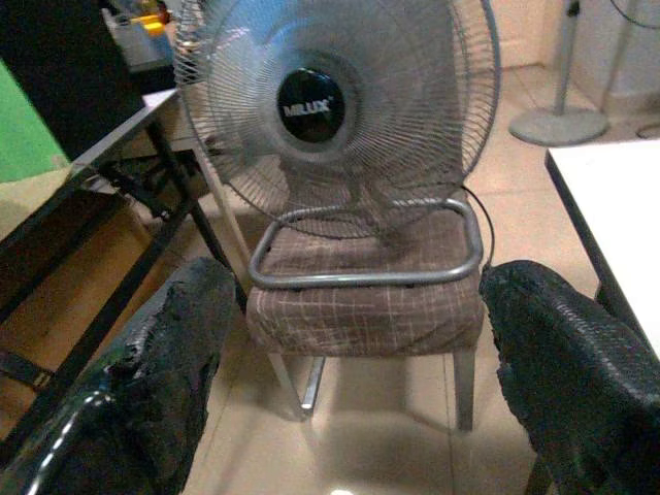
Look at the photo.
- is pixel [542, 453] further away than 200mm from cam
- nope
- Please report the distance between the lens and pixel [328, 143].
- 514mm
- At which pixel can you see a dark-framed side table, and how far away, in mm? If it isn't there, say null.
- [114, 155], 622mm
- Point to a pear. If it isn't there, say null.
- null
